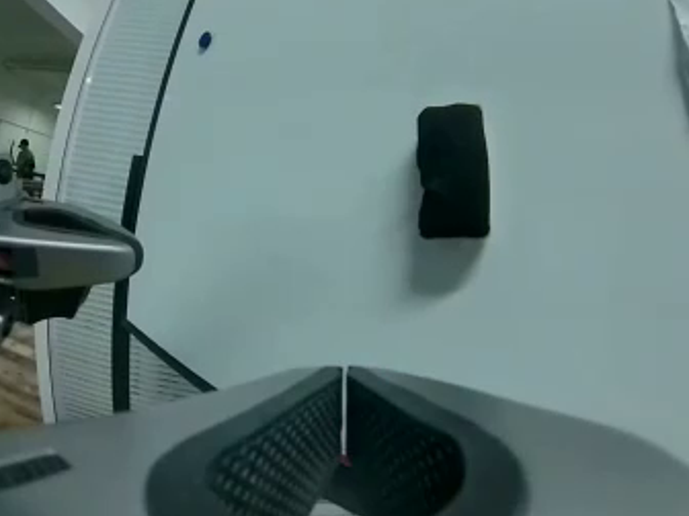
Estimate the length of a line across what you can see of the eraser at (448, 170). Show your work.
True size ~ 5.4 cm
Endpoints: (419, 170), (489, 170)
Size in pixels = 489 - 419 = 70 px
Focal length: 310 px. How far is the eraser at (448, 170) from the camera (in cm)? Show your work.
Depth = focal length * true size / size in pixels = 310 * 5.4 / 70 = 23.9 cm
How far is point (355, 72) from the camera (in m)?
0.322
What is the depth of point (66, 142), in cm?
68.7
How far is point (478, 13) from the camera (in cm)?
26.3
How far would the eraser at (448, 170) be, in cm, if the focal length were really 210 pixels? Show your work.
Depth = focal length * true size / size in pixels = 210 * 5.4 / 70 = 16.2 cm
